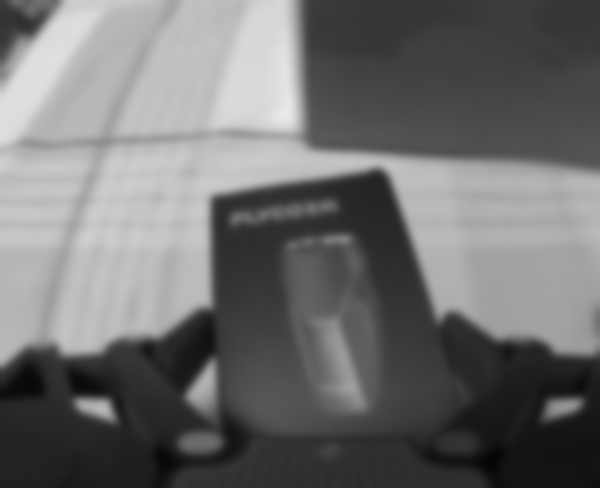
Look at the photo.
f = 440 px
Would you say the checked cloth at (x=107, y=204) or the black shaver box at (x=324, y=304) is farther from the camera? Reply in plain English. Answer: The checked cloth is further away.
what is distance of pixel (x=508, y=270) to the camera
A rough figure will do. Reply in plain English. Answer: The camera is 21 cm from pixel (x=508, y=270).
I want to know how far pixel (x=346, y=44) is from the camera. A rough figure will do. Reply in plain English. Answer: 18 cm or so.
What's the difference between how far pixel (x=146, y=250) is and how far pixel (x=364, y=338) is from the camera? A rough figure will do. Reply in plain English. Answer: I'd say 9 cm.
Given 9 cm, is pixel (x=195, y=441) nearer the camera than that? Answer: Yes.
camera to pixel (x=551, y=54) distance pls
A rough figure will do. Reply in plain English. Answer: I'd estimate 16 cm.
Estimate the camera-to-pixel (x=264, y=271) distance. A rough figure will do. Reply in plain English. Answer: Roughly 14 cm from the viewpoint.
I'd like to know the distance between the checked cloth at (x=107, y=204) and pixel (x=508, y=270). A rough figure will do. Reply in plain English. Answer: About 22 cm.
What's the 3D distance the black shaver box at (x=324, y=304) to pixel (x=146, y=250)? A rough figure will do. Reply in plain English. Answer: Approximately 12 cm.
